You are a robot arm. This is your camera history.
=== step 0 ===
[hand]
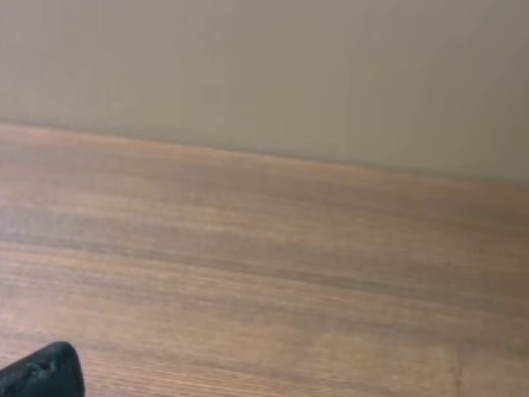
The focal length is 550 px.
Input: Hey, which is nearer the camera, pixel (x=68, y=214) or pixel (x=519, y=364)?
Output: Pixel (x=519, y=364).
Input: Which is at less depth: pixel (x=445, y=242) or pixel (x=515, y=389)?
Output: Pixel (x=515, y=389).
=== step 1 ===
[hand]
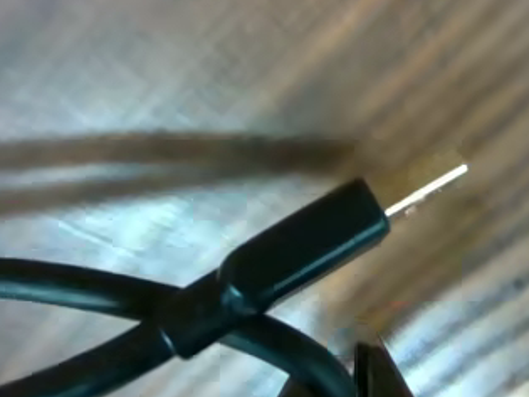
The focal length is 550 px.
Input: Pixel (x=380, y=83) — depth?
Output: 3.2 inches.
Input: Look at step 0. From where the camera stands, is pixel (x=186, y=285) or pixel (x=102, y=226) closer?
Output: Pixel (x=186, y=285).
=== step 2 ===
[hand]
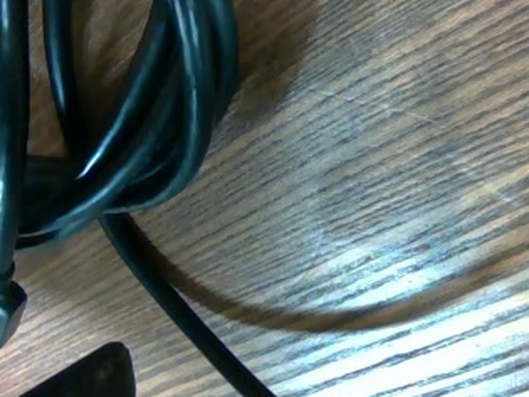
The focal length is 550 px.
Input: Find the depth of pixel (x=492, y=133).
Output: 3.9 inches.
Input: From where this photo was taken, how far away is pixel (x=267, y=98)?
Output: 4.6 inches.
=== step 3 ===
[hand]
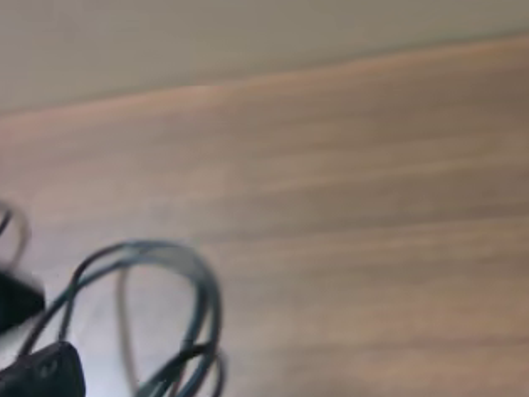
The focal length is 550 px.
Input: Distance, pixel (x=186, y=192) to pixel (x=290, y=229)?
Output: 4.7 inches.
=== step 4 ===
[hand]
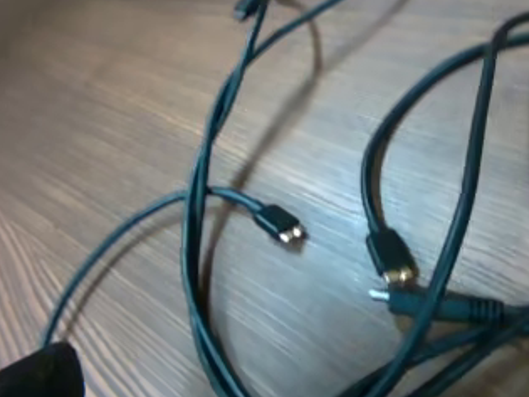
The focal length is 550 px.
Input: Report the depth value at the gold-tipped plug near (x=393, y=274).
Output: 9.1 inches.
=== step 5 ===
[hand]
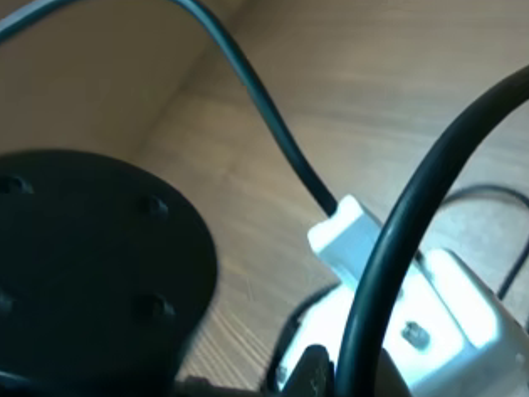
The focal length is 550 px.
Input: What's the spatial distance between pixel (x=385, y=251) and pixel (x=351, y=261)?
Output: 3.5 inches.
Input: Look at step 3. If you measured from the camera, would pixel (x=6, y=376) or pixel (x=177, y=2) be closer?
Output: Pixel (x=6, y=376).
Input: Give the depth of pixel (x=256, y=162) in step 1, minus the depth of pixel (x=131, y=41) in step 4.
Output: -16.8 inches.
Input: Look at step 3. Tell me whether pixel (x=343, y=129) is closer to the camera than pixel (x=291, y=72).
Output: Yep.
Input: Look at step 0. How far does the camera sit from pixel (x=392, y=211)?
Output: 21.0 inches.
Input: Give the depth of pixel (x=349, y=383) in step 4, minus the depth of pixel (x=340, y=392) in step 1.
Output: 5.8 inches.
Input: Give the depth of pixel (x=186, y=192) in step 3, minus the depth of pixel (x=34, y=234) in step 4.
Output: 4.0 inches.
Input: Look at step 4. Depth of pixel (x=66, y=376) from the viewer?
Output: 3.8 inches.
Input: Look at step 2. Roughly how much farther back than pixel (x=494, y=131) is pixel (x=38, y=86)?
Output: 1.9 inches.
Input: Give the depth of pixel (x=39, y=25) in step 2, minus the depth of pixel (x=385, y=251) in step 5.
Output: 2.1 inches.
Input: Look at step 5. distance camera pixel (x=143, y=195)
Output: 5.0 inches.
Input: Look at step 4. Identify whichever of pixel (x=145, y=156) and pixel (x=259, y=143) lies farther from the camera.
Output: Pixel (x=145, y=156).
